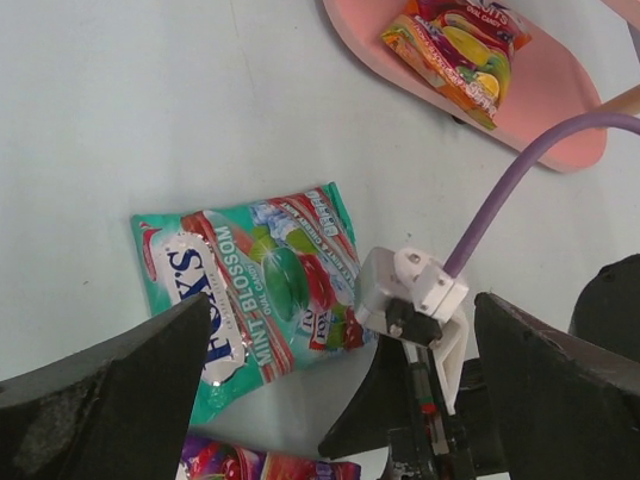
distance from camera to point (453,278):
8.2 inches
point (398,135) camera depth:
17.5 inches
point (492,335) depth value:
5.1 inches
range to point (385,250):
9.0 inches
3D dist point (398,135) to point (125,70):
9.4 inches
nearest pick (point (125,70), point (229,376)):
point (229,376)
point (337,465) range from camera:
12.6 inches
